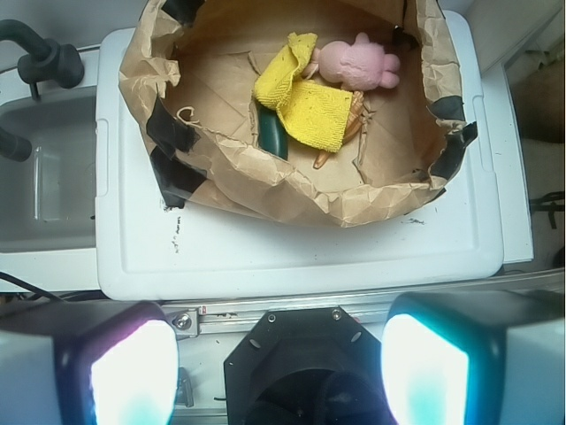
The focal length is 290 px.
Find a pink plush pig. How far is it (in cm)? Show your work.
Location: (355, 63)
Endpoints: (353, 90), (357, 35)
Apparent size = √((357 - 353)² + (90 - 35)²) = 55 px
Real size ≈ 5.0 cm
Distance = focal length × real size / apparent size = 290 × 5.0 / 55 = 26.4 cm
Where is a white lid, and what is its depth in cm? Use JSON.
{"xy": [292, 253], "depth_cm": 27.4}
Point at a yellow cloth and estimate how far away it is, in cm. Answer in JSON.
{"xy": [302, 99], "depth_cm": 26.5}
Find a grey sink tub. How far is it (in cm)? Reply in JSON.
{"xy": [49, 177], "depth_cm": 30.1}
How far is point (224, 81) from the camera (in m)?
0.291
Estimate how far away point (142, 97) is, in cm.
19.3
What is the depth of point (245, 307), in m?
0.274
